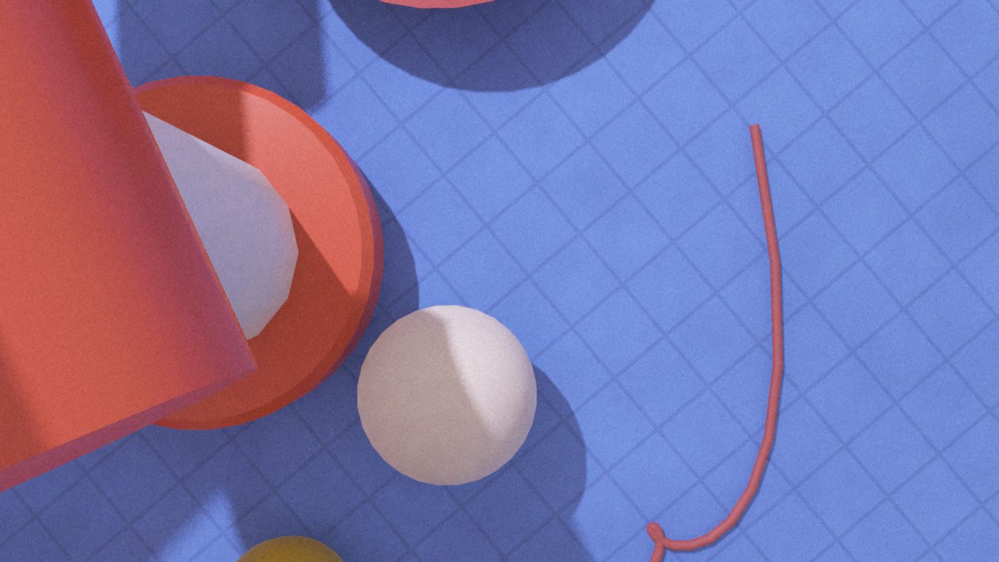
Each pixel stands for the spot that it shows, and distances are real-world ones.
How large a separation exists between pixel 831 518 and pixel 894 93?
0.178m

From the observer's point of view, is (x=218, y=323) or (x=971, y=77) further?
(x=971, y=77)

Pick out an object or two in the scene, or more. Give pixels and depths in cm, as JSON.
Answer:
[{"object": "ball", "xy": [447, 395], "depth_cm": 28.4}]

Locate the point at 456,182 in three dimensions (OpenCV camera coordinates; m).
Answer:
(-0.018, -0.041, 0.351)

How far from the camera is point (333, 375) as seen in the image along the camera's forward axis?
13.79 inches

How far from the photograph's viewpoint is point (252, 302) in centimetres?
27.3

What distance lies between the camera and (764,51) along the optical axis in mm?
352

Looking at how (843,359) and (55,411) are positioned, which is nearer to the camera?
(55,411)

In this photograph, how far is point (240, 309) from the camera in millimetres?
267

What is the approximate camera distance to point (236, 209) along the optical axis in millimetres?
248

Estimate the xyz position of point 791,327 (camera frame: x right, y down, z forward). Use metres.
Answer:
(0.121, 0.019, 0.350)

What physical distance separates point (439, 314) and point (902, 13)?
0.231 metres

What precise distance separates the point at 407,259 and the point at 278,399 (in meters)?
0.077

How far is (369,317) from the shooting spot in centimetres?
34.0

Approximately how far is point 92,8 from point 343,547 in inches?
9.66

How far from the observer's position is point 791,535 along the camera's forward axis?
0.349 meters

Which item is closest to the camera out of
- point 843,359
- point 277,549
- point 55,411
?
point 55,411

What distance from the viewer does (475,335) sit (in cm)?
29.6
